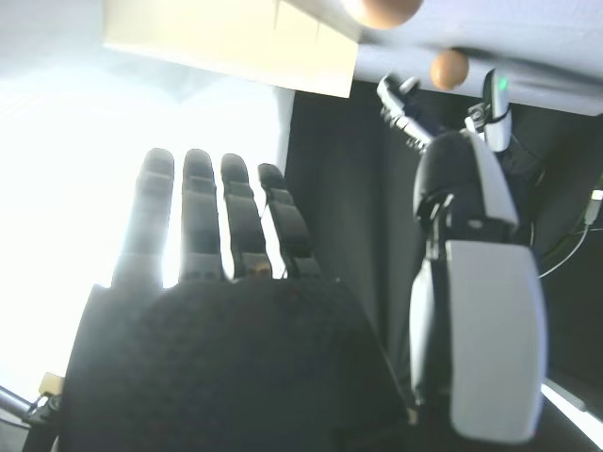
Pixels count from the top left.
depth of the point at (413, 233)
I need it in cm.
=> 83.2cm.
